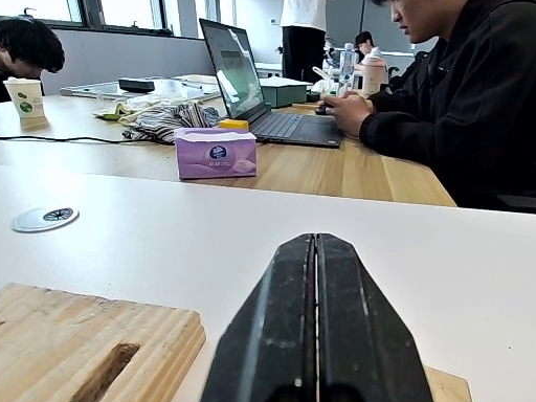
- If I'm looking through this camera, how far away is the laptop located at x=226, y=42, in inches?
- 31.0 in.
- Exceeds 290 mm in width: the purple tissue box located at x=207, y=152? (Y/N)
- N.
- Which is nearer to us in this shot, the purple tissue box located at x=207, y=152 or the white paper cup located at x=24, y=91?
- The purple tissue box.
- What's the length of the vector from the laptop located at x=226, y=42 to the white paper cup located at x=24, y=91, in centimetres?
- 52.3 cm.
